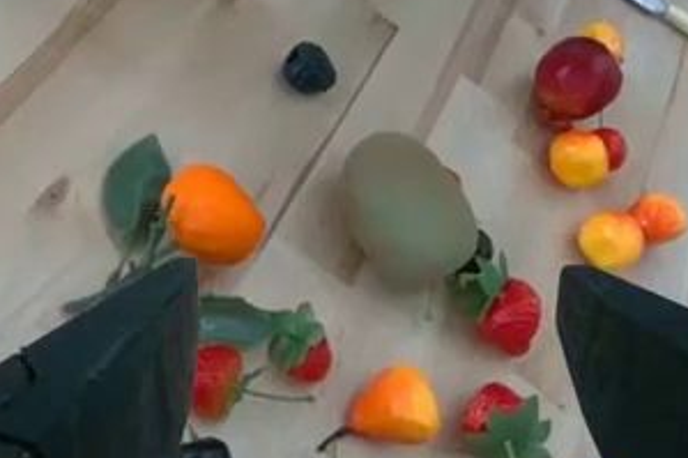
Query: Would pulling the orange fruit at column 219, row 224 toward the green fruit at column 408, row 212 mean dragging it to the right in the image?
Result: yes
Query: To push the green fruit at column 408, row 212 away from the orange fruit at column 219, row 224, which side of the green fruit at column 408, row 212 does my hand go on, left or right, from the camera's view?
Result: left
